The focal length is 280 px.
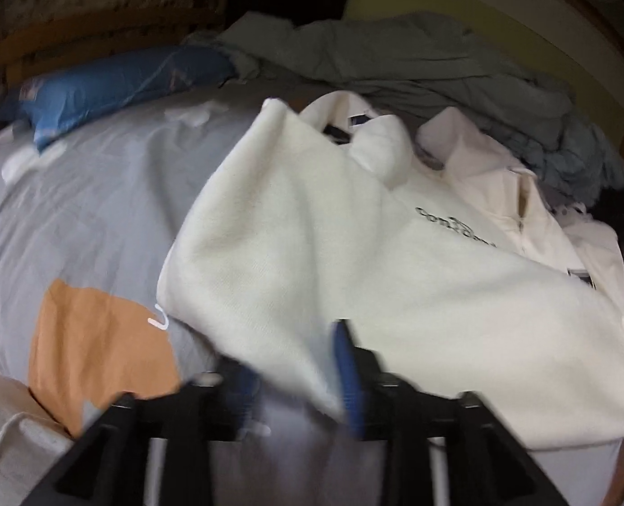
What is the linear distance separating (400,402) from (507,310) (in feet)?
0.397

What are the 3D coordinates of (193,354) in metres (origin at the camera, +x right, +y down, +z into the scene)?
(-0.057, 0.049, 0.119)

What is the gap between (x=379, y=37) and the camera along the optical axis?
23.15 inches

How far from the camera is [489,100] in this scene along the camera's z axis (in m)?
0.559

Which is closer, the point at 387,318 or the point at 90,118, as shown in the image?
the point at 387,318

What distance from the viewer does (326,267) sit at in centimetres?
14.3

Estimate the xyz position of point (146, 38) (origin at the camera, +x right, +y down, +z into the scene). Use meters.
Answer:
(-0.528, -0.715, 0.581)

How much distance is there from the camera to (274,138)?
0.147m

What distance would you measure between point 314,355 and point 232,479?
0.066 meters

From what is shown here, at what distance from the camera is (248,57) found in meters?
0.602

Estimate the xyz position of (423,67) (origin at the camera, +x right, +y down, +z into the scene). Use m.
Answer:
(0.302, -0.485, 0.567)

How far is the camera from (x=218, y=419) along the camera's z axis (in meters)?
0.068

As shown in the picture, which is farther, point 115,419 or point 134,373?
point 134,373

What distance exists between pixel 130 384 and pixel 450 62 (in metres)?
0.843

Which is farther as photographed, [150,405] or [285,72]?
[285,72]

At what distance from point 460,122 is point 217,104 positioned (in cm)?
41.2

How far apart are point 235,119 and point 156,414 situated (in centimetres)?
39.4

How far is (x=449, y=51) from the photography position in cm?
52.6

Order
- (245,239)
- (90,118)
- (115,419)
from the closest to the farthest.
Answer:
(115,419)
(245,239)
(90,118)

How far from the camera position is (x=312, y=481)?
88 millimetres

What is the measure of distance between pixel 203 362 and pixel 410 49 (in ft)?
2.659

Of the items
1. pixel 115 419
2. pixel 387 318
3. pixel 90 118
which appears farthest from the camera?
pixel 90 118

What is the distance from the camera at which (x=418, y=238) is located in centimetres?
18.0
